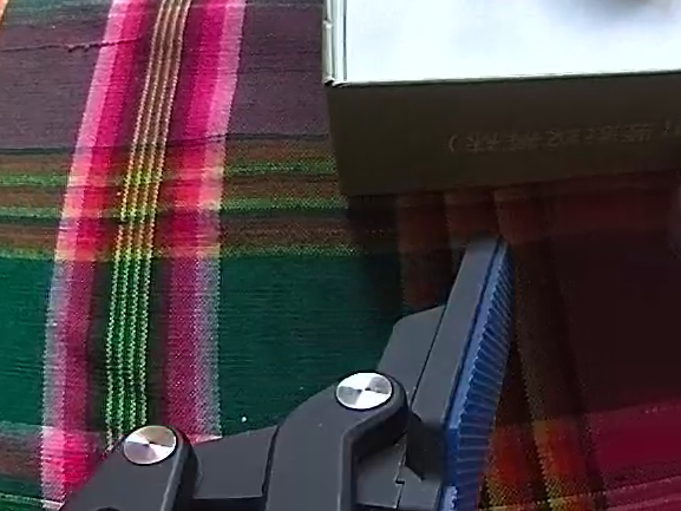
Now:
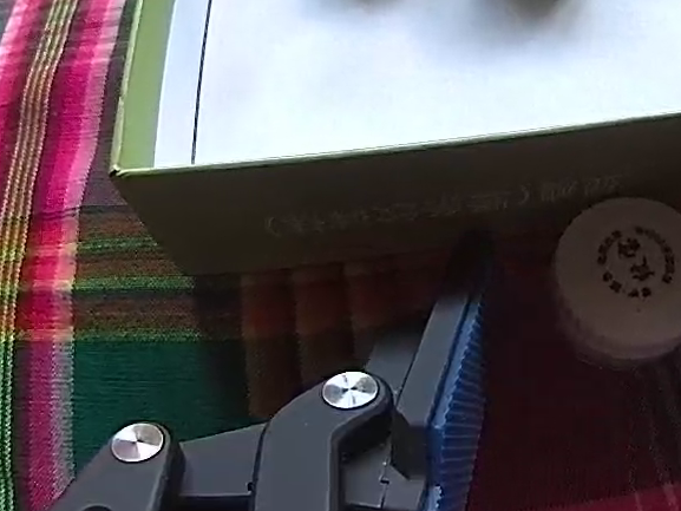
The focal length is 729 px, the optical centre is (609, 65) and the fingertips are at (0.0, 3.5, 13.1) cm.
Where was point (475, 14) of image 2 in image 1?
out of view
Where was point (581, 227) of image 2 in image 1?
out of view
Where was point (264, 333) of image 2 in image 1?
[420, 248]
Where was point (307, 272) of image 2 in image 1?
[458, 194]
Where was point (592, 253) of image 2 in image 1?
out of view
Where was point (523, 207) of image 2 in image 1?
[664, 138]
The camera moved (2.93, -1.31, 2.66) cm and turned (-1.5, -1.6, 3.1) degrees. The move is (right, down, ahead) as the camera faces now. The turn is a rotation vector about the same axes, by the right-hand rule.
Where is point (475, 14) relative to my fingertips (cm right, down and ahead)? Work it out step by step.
Same point in image 1: out of view, so can't triangulate
Estimated depth ≈ 16.5 cm
Right of the camera = (x − centre x) × depth ÷ focal length = (475 − 609) × 16.5 ÷ 729 = -3.0 cm
Down from the camera = (y − centre y) × depth ÷ focal length = (14 − 65) × 16.5 ÷ 729 = -1.2 cm
Offset = (right, down, depth) − fingertips = (-3.0, -1.2, 16.5) − (0.0, 3.5, 13.1) = (-3.0, -4.7, 3.4) cm
Between the fingers? no
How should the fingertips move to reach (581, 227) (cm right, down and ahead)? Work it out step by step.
Same point in image 1: out of view, so can't triangulate
Estimated depth ≈ 11.6 cm
Right of the camera = (x − centre x) × depth ÷ focal length = (581 − 609) × 11.6 ÷ 729 = -0.4 cm
Down from the camera = (y − centre y) × depth ÷ focal length = (227 − 65) × 11.6 ÷ 729 = 2.6 cm
Offset = (right, down, depth) − fingertips = (-0.4, 2.6, 11.6) − (0.0, 3.5, 13.1) = (-0.4, -0.9, -1.5) cm
Between the fingers? maybe
